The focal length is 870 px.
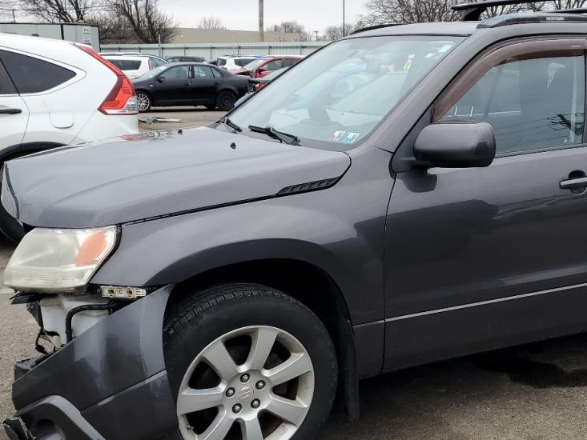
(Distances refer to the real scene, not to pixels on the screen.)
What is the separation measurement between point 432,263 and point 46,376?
152cm

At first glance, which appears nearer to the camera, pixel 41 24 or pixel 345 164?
pixel 345 164

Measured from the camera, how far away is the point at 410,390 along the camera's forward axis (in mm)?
4255

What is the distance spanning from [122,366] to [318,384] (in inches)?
30.9

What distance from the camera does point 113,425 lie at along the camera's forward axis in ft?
9.67

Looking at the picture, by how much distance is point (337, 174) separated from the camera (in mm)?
3375

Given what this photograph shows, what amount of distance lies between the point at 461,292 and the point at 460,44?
1.08m

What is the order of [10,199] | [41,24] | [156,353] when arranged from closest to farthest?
[156,353], [10,199], [41,24]

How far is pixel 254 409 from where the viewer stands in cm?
321

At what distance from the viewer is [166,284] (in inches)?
119

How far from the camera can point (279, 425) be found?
3349 millimetres

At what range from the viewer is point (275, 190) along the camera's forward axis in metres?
3.26

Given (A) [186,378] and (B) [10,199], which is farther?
(B) [10,199]

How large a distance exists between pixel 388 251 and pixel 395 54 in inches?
44.1

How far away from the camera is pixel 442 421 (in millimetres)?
3886

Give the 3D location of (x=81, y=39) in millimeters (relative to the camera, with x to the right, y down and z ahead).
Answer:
(-10743, -9161, 46118)

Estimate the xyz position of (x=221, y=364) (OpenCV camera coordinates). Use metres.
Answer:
(-0.26, 0.52, 3.11)

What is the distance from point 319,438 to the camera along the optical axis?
12.3 feet

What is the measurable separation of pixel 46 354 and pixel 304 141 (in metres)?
1.36

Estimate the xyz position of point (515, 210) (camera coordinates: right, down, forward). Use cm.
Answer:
(95, -4, 367)

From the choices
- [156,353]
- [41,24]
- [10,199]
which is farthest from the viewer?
[41,24]

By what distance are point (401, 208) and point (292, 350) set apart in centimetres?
71
